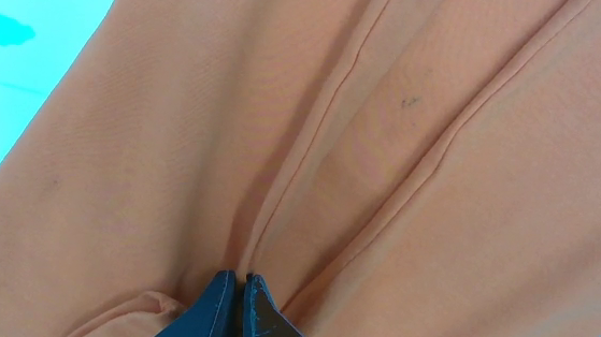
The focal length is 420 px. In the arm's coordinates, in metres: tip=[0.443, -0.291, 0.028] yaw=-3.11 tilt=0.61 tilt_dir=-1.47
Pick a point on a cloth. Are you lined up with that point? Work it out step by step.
Cloth: pixel (362, 128)
Where the gripper would land if lowered vertically: (242, 272)
Offset right in the image ≈ 0.042 m
Offset up in the image ≈ 0.053 m
Image right, in the arm's axes = (cos(yaw), sin(yaw)) = (cos(-3.11), sin(-3.11)) = (-1.000, -0.032)
Image up, in the arm's axes = (-sin(yaw), cos(yaw)) = (0.032, -1.000)
Move = offset right · image right + offset up · image up = 0.042 · (-1.000, -0.032) + 0.053 · (0.032, -1.000) = (-0.040, -0.054) m
Target = tip + move = (0.443, -0.291) + (-0.040, -0.054) = (0.403, -0.345) m
Distance to move = √((-0.040)² + (-0.054)²) = 0.067 m
Lined up (within 0.02 m)? 0.067 ≥ 0.02, so no
